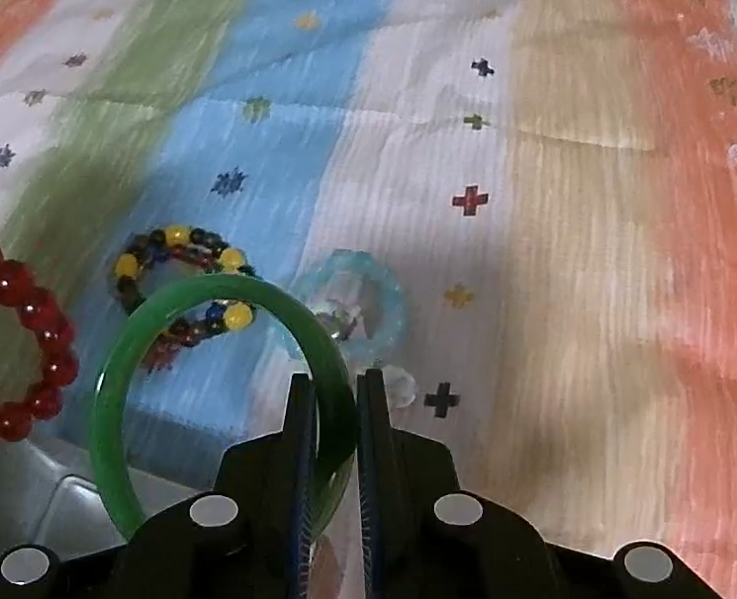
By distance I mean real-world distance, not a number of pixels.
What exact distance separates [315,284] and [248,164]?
0.099m

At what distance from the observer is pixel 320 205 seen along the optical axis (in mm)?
333

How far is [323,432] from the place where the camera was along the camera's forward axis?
119 millimetres

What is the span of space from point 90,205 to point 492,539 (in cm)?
34.1

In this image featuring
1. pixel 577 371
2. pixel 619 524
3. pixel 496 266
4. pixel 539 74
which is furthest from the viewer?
pixel 539 74

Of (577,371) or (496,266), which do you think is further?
(496,266)

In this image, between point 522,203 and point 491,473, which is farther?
point 522,203

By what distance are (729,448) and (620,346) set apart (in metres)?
0.076

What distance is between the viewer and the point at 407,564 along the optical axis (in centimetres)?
7.5

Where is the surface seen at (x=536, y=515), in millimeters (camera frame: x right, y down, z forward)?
(70, 91, 237)

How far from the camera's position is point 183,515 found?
78mm

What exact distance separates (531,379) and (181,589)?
22.7 centimetres

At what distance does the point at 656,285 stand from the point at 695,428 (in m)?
0.080

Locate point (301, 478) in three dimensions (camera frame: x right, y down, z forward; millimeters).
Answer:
(-10, 27, 89)

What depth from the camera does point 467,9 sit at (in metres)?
0.423

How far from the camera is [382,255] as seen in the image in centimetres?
31.2

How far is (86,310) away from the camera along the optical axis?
0.998ft

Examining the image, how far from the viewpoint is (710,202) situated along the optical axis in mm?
317

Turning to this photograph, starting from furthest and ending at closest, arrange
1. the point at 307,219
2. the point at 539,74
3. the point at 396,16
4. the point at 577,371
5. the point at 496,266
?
1. the point at 396,16
2. the point at 539,74
3. the point at 307,219
4. the point at 496,266
5. the point at 577,371

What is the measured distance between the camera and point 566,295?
0.962 ft

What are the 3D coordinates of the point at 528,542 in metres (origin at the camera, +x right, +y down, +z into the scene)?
(0.021, 0.033, 0.075)

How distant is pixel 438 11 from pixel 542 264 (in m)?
0.237

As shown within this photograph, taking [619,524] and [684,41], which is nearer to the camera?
[619,524]
